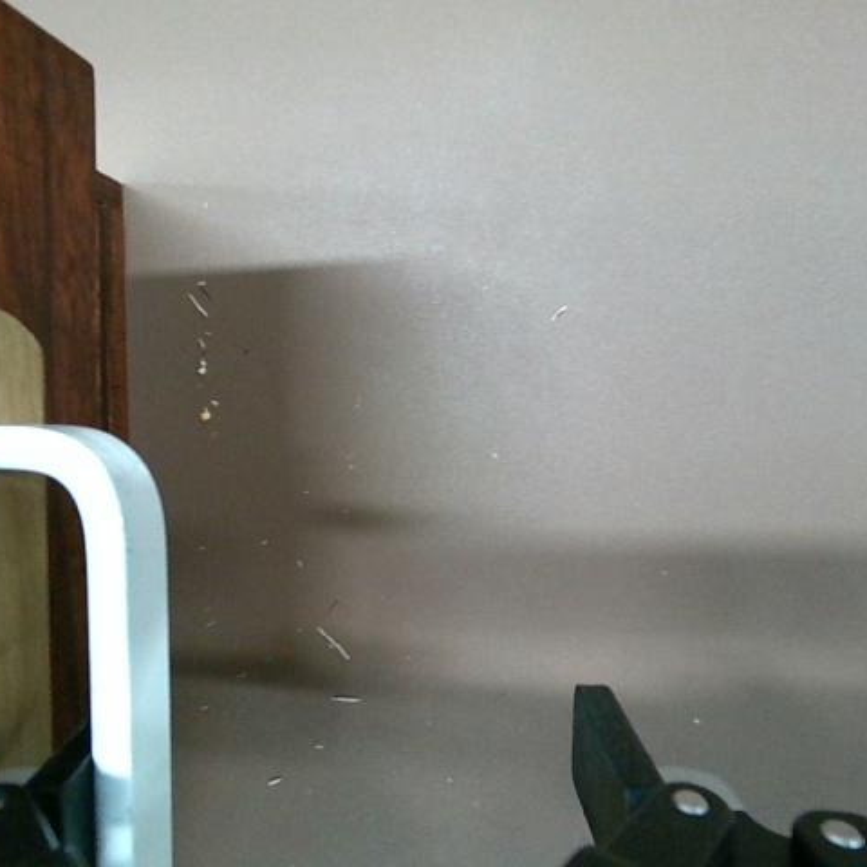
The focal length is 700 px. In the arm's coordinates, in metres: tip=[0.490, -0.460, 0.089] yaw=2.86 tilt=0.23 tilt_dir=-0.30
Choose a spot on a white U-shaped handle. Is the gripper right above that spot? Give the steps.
White U-shaped handle: at (103, 474)
Spot straight below the gripper: (450, 584)
Gap right in the image ≈ -0.027 m
Gap up in the image ≈ 0.062 m
Image right, in the arm's axes = (cos(yaw), sin(yaw)) = (cos(2.86), sin(2.86)) = (-0.961, 0.278)
Image up, in the arm's axes = (-sin(yaw), cos(yaw)) = (-0.278, -0.961)
Move = gap right × image right + gap up × image up = -0.027 × (-0.961, 0.278) + 0.062 × (-0.278, -0.961) = (0.009, -0.067) m
Target = tip + move = (0.490, -0.460) + (0.009, -0.067) = (0.499, -0.527) m
Distance to move = √(0.009² + (-0.067)²) = 0.068 m
Lined up (within 0.02 m)? 0.068 ≥ 0.02, so no
